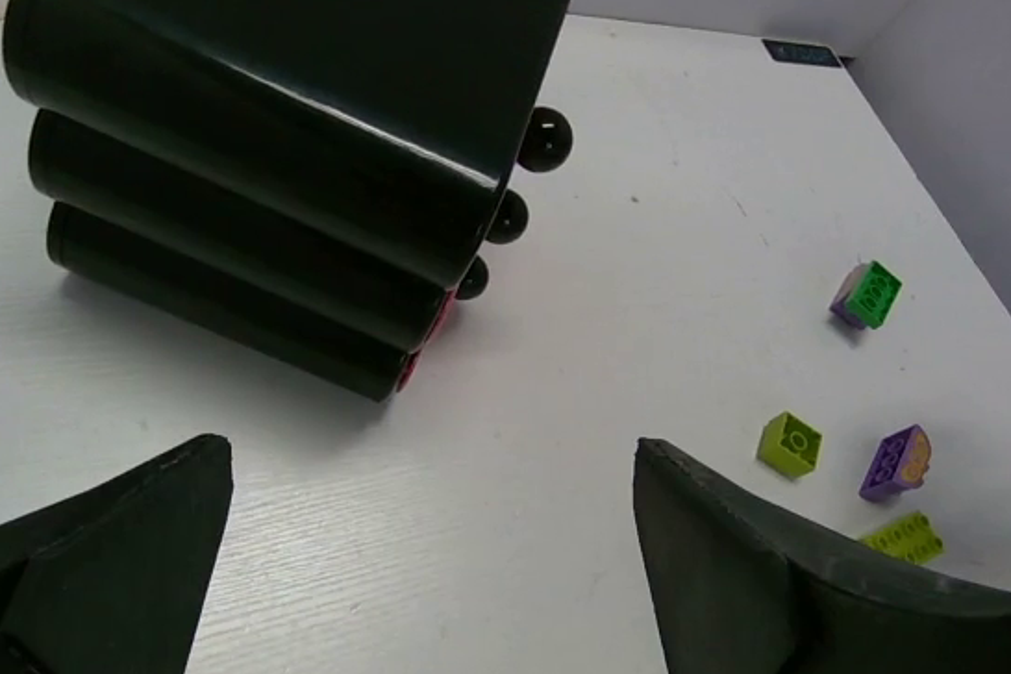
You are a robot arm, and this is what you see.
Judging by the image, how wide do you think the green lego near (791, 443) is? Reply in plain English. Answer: About 3.9 cm, judging by the image.
